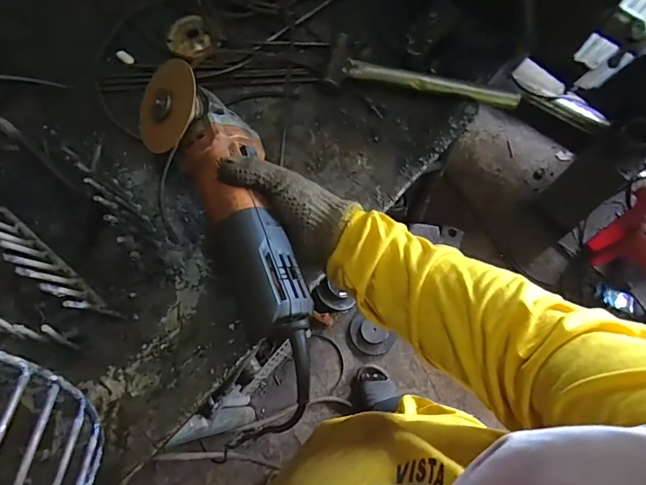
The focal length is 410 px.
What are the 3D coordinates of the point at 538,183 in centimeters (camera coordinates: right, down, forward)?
(77.8, -21.4, 141.8)

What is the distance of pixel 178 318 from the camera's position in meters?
0.45

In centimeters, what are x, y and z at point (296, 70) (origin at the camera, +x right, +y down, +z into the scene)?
(-3.3, -22.4, 54.0)

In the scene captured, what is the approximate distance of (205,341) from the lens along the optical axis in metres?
0.43

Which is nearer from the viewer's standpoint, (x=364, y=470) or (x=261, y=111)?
(x=364, y=470)

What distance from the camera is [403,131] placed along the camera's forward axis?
1.678 feet

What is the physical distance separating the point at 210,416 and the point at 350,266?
1.878ft

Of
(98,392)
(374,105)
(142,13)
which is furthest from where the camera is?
(142,13)

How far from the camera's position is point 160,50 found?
1.828 feet

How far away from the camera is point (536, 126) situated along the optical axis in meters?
1.49

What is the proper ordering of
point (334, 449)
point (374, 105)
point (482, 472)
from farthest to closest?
point (374, 105) → point (334, 449) → point (482, 472)

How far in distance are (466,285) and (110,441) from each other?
356mm

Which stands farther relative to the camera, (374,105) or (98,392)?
(374,105)

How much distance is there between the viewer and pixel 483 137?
58.43 inches

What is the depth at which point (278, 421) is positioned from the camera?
1.22 m

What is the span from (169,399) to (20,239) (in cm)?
20.1

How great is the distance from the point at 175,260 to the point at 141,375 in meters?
0.12

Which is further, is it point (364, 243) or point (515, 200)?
point (515, 200)

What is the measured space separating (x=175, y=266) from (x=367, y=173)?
0.797 ft

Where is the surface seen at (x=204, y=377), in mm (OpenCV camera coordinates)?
(-116, 134, 420)

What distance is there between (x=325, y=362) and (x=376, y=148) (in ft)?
2.97

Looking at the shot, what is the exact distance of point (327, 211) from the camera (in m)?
0.38

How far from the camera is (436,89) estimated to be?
491 millimetres
